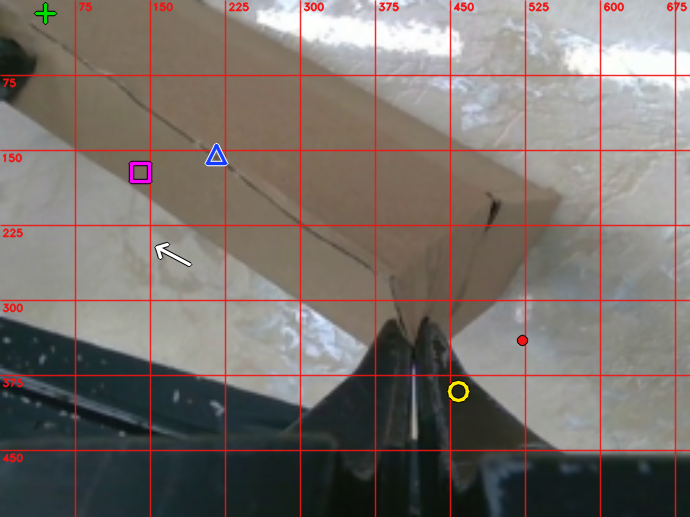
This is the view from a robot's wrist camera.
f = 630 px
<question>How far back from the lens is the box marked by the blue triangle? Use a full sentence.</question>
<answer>From the lens, the box marked by the blue triangle is about 170 millimetres away.</answer>
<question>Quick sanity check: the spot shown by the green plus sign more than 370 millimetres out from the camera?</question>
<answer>no</answer>
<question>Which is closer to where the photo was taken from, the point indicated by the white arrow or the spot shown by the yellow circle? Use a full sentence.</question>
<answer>In this photo, of the point indicated by the white arrow and the spot shown by the yellow circle, the one closer to the camera is the spot shown by the yellow circle.</answer>
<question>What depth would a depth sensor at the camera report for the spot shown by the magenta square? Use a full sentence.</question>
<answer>Relative to the camera, the spot shown by the magenta square sits at a depth of 203 millimetres.</answer>
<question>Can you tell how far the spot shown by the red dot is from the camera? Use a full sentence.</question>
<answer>The distance from the camera to the spot shown by the red dot is 245 millimetres.</answer>
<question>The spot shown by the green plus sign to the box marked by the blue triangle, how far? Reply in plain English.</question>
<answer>Straight-line distance, the spot shown by the green plus sign to the box marked by the blue triangle: 78 millimetres.</answer>
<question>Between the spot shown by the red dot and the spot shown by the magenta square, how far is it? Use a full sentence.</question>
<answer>The distance from the spot shown by the magenta square to the spot shown by the red dot is 152 millimetres.</answer>
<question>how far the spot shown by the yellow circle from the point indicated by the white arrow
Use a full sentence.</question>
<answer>Measured in 3D, the distance from the spot shown by the yellow circle to the point indicated by the white arrow is 245 millimetres.</answer>
